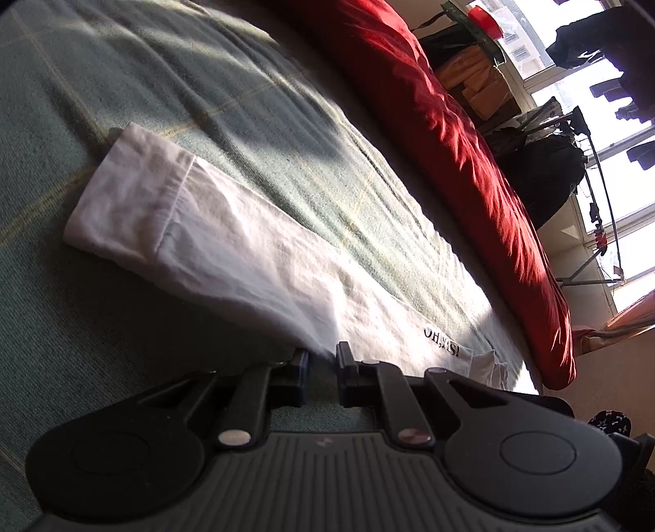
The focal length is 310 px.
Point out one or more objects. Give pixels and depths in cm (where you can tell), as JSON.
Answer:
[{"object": "long white garment", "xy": [245, 245], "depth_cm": 17.9}, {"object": "green checked bedspread", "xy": [204, 81], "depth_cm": 20.6}, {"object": "red duvet", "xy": [470, 143]}]

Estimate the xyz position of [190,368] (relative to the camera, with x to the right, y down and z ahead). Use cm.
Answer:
(-6.3, 4.4, 13.1)

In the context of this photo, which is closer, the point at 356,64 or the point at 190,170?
the point at 190,170

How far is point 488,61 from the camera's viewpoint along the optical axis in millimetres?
1080

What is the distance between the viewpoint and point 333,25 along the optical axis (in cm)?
36.4

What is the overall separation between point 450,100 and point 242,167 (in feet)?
2.621

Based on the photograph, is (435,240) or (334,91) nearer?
(334,91)

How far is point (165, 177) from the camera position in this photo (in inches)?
5.75

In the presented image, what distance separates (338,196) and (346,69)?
11.24 inches

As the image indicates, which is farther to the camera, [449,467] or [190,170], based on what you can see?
[190,170]

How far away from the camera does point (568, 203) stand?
1.942 metres

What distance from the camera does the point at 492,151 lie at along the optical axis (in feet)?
5.089

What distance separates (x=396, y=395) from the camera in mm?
79

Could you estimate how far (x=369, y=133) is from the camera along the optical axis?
1.362 ft

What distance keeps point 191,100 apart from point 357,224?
0.617 feet

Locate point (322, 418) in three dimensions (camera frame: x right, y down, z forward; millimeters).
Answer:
(-1, 89, 177)

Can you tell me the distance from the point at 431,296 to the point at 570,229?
276.2cm

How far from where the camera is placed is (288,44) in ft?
1.151
